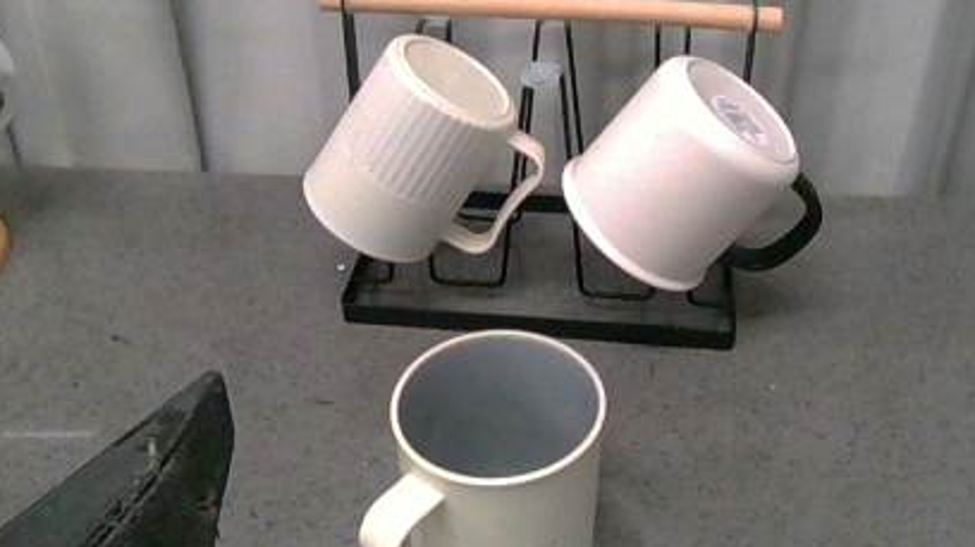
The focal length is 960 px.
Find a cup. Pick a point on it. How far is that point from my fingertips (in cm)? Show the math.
Where the fingertips would meet: at (601, 397), depth ~ 10.0 cm
Cup: at (495, 412), depth ~ 42.0 cm
Forward = object depth - fingertip depth = 42.0 - 10.0 = 32.0 cm
Right of the fingertips ~ -2.2 cm
Down from the fingertips ~ 7.8 cm
Total distance = sqrt(forward**2 + right**2 + down**2) = sqrt(32.0**2 + (-2.2)**2 + 7.8**2) = 33.0 cm
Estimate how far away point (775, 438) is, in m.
0.478
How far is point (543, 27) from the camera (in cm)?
54.3
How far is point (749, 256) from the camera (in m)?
0.518
